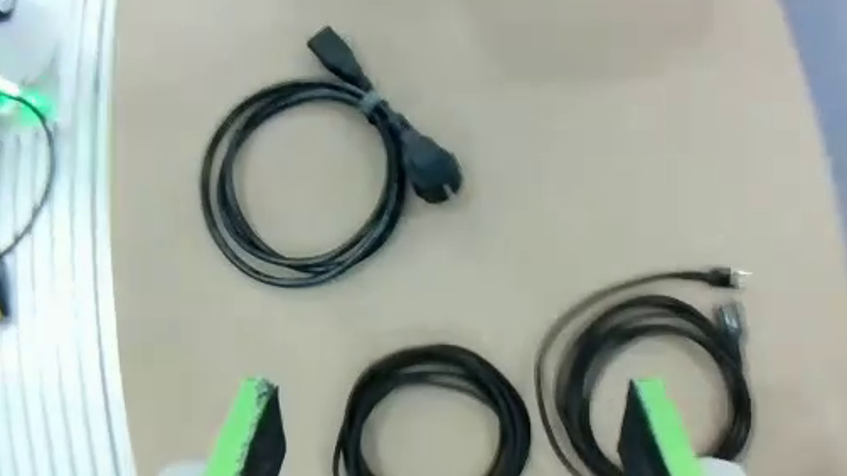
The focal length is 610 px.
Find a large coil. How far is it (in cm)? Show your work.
Position in the image: (307, 177)
Opposite edges: (226, 256), (391, 108)
Size in pixels = √((391 - 226)² + (256 - 108)²) = 222 px
Physical size ≈ 16.3 cm
Distance from the camera = focal length · physical size / size in pixels = 610 · 16.3 / 222 = 44.8 cm
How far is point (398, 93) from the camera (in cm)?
45.4
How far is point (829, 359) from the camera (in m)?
0.413
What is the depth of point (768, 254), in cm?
42.7
